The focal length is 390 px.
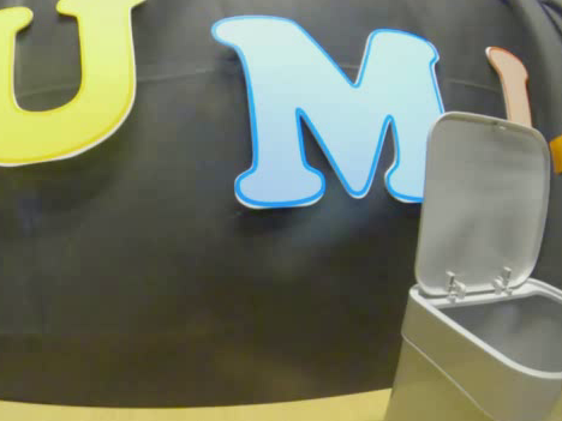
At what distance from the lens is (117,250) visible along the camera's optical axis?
0.487 meters

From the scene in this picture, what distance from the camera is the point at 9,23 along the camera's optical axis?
437 millimetres

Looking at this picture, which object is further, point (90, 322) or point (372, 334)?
point (372, 334)

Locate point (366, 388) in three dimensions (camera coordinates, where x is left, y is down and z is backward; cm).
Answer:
(-17.5, 33.2, -60.3)

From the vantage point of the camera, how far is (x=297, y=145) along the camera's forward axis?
21.36 inches

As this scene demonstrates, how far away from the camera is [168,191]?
19.95 inches

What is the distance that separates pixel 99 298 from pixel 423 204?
44.1 centimetres

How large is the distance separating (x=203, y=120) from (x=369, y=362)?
0.501m

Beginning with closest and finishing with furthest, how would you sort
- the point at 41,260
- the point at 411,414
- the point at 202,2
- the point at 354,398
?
the point at 411,414 < the point at 41,260 < the point at 202,2 < the point at 354,398

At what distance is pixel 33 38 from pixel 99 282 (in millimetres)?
449

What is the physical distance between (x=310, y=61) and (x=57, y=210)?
452mm

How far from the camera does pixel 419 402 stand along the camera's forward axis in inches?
12.53

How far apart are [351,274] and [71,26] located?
0.598 metres

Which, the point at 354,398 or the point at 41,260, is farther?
the point at 354,398

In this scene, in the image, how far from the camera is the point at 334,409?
56.3 centimetres

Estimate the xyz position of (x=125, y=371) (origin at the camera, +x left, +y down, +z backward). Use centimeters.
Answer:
(22.3, 27.6, -49.4)

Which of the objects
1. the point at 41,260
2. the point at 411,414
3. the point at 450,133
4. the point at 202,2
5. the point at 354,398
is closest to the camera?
the point at 411,414

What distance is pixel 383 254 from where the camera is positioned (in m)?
0.579

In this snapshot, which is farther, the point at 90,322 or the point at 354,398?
the point at 354,398

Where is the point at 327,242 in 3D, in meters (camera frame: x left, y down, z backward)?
(-0.069, 0.051, -0.562)

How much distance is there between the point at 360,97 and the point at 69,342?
2.014 feet

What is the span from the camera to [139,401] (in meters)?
0.503

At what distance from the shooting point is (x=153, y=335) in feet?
1.650
